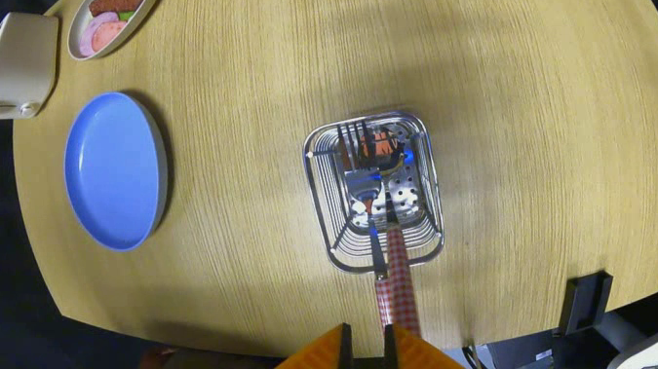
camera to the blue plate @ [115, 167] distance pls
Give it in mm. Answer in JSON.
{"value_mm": 335}
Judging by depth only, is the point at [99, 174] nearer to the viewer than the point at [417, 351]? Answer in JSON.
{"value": false}
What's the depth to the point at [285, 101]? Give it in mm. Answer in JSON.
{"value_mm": 286}
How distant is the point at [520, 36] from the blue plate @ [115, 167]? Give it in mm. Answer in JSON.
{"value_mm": 472}
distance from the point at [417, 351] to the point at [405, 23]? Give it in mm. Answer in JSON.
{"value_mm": 288}
